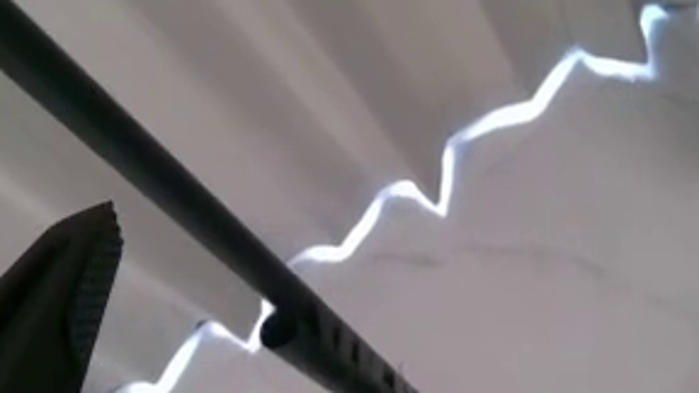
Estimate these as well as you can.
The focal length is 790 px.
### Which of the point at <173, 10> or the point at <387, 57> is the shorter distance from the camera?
the point at <173, 10>

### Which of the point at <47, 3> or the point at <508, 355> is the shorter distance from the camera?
the point at <47, 3>

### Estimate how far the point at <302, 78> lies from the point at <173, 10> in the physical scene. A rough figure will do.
0.2 m

